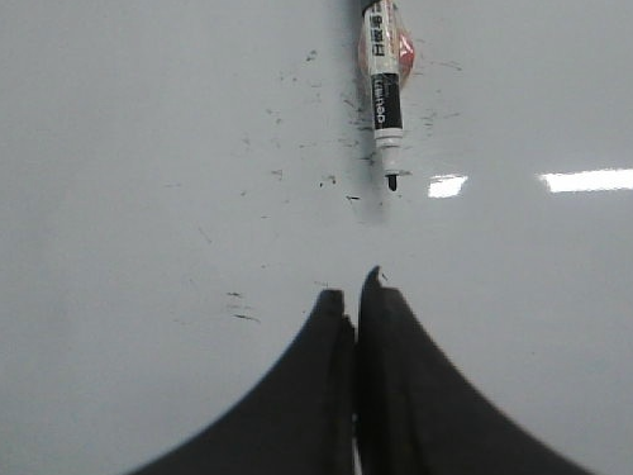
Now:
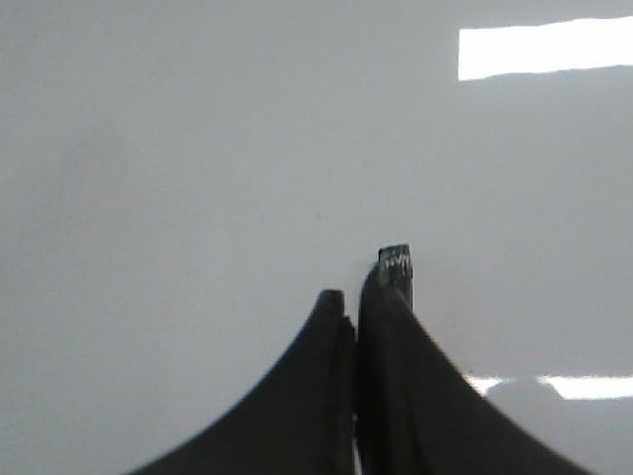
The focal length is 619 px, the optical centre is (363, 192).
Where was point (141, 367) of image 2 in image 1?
[83, 75]
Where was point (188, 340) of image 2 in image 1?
[134, 44]
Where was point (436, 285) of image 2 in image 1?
out of view
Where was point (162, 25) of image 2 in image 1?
out of view
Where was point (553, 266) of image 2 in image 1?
out of view
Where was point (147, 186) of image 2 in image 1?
out of view
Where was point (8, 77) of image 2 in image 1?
out of view
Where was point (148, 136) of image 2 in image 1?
out of view
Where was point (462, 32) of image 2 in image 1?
out of view
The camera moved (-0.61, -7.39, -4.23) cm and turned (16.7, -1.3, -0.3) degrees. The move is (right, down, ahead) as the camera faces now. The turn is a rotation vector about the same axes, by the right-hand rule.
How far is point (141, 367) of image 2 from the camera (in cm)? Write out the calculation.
Match in image 1: (83, 75)
Lens distortion: small
Without the rotation = (83, 75) rotated by (-16.7, 1.3, 0.3) degrees = (103, 256)
Shift in y = 256 - 367 = -111 px
Pixels from centre = 256 - 192 = 64 px
Depth = (focal length * move down - pixels from centre * move ahead) / shift = (619 * (-7.39) - 64 * (-4.23)) / (-111) = (-4574.41 - (-270.72)) / (-111) = -4303.69 / (-111) = 38.8 cm
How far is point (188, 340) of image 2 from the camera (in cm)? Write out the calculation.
Match in image 1: (134, 44)
Lens distortion: small
Without the rotation = (134, 44) rotated by (-16.7, 1.3, 0.3) degrees = (156, 227)
Shift in y = 227 - 340 = -113 px
Pixels from centre = 227 - 192 = 35 px
Depth = (focal length * move down - pixels from centre * move ahead) / shift = (619 * (-7.39) - 35 * (-4.23)) / (-113) = (-4574.41 - (-148.05)) / (-113) = -4426.36 / (-113) = 39.2 cm
